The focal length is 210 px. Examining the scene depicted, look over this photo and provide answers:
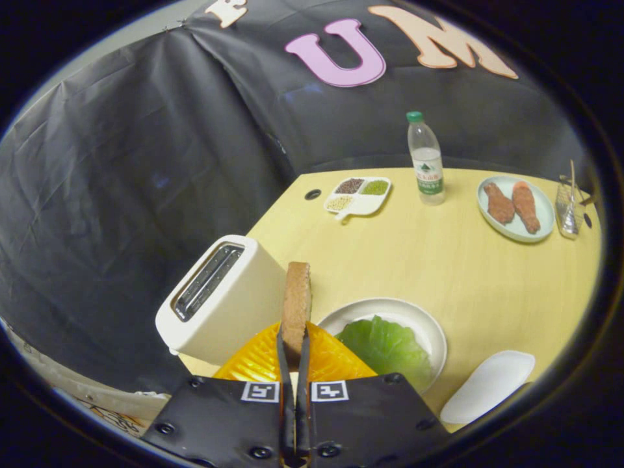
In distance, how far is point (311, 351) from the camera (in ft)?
0.312

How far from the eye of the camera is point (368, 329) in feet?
0.886

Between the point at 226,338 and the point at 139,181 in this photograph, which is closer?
the point at 226,338

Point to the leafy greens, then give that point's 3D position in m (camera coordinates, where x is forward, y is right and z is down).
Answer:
(385, 348), at (0.238, 0.102, 0.174)

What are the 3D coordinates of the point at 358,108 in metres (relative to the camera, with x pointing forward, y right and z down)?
(0.579, 0.161, -0.474)

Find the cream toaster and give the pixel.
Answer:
(222, 299)

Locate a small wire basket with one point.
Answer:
(569, 209)

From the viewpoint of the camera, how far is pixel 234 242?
314 mm

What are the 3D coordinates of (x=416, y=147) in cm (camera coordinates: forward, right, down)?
(33.8, 19.9, -18.9)

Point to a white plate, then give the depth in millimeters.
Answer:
(427,325), 240 millimeters

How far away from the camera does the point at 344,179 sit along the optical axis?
65.8cm

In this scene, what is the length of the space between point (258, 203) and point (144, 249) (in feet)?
1.775

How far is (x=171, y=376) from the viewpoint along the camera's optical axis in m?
0.655

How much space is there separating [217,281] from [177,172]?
667 mm

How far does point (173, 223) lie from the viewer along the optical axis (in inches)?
27.38

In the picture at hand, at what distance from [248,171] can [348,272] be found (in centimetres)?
69.8

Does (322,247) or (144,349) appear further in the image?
(144,349)

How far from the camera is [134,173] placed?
54.7cm

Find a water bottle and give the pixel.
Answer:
(426,159)

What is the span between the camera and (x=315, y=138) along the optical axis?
770mm

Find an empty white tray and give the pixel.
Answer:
[489,385]

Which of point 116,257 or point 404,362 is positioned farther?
point 116,257

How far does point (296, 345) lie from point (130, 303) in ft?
2.826
